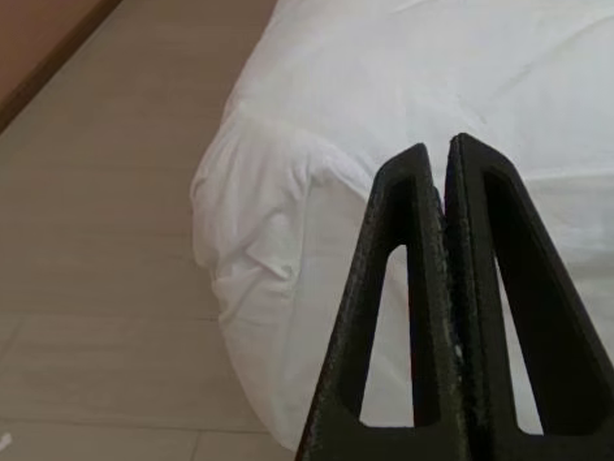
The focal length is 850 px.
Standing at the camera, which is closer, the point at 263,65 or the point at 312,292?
the point at 312,292

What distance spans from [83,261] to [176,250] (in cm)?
14.0

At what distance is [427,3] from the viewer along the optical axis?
1.886 ft

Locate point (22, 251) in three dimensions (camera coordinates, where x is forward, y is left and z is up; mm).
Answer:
(1349, 440, -33)

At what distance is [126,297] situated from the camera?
1.247 meters

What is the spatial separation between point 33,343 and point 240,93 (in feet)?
2.439

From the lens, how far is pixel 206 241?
0.532 metres

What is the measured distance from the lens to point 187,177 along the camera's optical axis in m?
1.523

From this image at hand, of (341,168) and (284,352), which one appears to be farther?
(284,352)

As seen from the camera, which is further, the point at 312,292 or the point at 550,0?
the point at 550,0

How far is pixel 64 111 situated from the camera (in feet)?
5.734

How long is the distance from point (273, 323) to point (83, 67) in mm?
1543

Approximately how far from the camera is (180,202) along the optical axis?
4.748 ft

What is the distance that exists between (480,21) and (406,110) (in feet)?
0.351

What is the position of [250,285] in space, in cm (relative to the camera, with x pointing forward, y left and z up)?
(51.9, 3.3, -3.4)

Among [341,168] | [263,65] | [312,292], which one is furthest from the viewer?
[263,65]

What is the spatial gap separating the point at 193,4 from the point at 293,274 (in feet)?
6.133

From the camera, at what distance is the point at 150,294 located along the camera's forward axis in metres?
1.250

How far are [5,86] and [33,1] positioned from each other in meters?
0.214

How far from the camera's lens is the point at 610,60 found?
1.621ft

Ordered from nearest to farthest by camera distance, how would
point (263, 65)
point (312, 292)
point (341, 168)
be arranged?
1. point (341, 168)
2. point (312, 292)
3. point (263, 65)

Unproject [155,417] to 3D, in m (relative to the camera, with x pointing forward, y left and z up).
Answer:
(1.053, 0.183, -0.228)

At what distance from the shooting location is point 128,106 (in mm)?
1763
